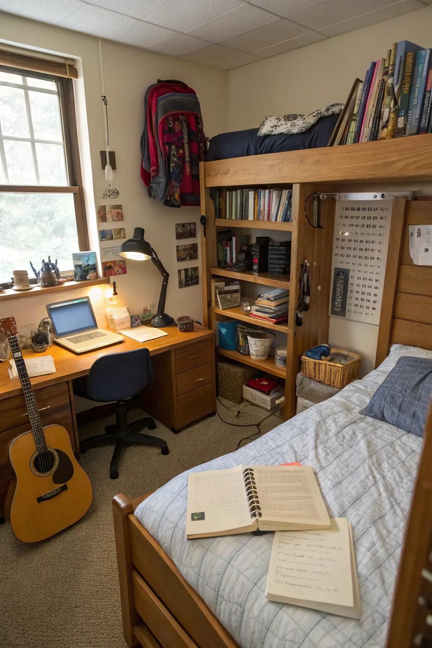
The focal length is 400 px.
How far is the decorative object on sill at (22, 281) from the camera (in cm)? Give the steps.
Opposite edges: (22, 270), (22, 290)
Real size ~ 12.8 cm
Size in the image = 290 - 270 = 20 px
Distance from the camera = focal length * real size / size in the image = 400 * 12.8 / 20 = 256.0 cm
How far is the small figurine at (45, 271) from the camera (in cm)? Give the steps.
Opposite edges: (42, 259), (49, 287)
Real size ~ 18.6 cm
Size in the image = sqrt((49 - 42)**2 + (287 - 259)**2) = 29 px
Distance from the camera = focal length * real size / size in the image = 400 * 18.6 / 29 = 256.6 cm
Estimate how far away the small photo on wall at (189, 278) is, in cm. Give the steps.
Opposite edges: (188, 267), (188, 287)
Real size ~ 16.1 cm
Size in the image = 287 - 267 = 20 px
Distance from the camera = focal length * real size / size in the image = 400 * 16.1 / 20 = 322.0 cm
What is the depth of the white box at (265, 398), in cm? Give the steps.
Opposite edges: (242, 394), (283, 395)
Real size ~ 31.2 cm
Size in the image = sqrt((283 - 242)**2 + (395 - 394)**2) = 41 px
Distance from the camera = focal length * real size / size in the image = 400 * 31.2 / 41 = 304.4 cm
